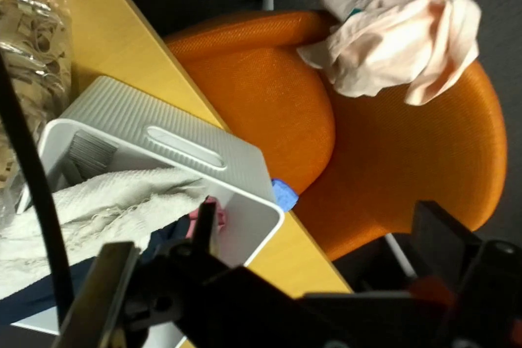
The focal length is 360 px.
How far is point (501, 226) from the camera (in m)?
1.740
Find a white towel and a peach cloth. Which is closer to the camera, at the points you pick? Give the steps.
White towel: at (125, 204), depth ≈ 50.3 cm
Peach cloth: at (402, 43), depth ≈ 43.4 cm
Depths: 43.4 < 50.3
Closer: peach cloth
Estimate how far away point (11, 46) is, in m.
0.364
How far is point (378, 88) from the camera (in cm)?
48.5
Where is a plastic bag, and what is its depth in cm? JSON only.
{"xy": [31, 22], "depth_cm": 39.0}
